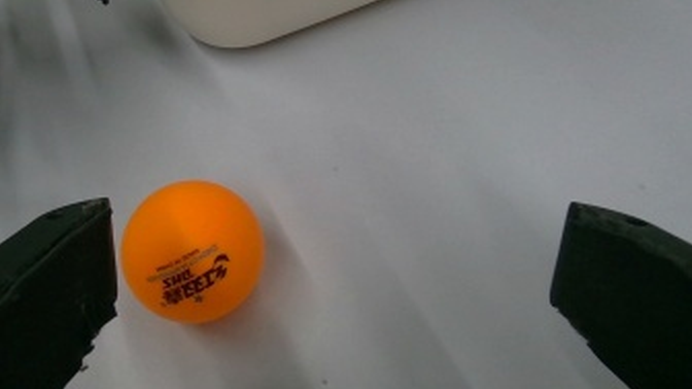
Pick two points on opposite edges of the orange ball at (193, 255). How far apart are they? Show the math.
True size ≈ 3.7 cm
Edge pixels: (193, 182), (193, 322)
Size in pixels = 322 - 182 = 140 px
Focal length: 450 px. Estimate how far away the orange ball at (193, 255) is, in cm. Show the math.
Distance from the camera = focal length · true size / size in pixels = 450 · 3.7 / 140 = 11.9 cm
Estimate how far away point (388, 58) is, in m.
0.198
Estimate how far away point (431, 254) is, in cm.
14.5
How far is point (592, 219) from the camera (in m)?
0.078
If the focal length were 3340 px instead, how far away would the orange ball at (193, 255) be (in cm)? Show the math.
Distance from the camera = focal length · true size / size in pixels = 3340 · 3.7 / 140 = 88.3 cm
